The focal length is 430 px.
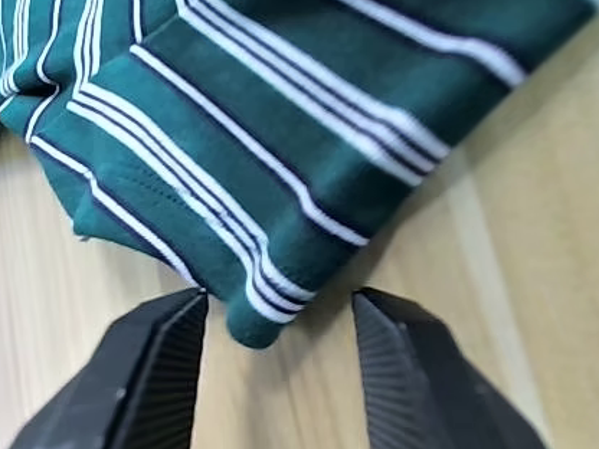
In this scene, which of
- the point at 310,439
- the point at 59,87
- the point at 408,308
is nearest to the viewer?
the point at 408,308

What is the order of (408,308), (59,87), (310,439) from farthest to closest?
(59,87) > (310,439) > (408,308)

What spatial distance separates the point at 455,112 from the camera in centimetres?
9.1

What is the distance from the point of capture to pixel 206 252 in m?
0.11

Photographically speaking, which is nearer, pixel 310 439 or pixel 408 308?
pixel 408 308

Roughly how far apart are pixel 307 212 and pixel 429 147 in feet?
0.09

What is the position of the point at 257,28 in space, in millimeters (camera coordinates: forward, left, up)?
(99, 10, 43)

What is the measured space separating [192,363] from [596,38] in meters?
0.10

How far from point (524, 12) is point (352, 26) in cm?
3.2

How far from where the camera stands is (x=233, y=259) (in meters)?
0.11

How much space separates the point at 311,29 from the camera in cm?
9.5

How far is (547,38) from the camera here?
8.9 centimetres

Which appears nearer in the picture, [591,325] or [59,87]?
[591,325]

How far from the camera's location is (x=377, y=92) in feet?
0.30

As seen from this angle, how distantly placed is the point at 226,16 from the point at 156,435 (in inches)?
3.45

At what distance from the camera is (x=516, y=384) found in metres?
0.09

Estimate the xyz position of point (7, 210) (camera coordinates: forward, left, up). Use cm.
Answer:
(19.1, 13.2, 0.6)

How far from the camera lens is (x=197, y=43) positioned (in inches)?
4.17

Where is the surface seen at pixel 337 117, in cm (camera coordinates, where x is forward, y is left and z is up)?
(9.5, -0.8, 2.3)

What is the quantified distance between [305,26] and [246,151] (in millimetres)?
29

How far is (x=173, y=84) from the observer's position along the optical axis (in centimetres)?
11.0

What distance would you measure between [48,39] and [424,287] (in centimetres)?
15.2

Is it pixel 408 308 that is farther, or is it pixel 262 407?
pixel 262 407
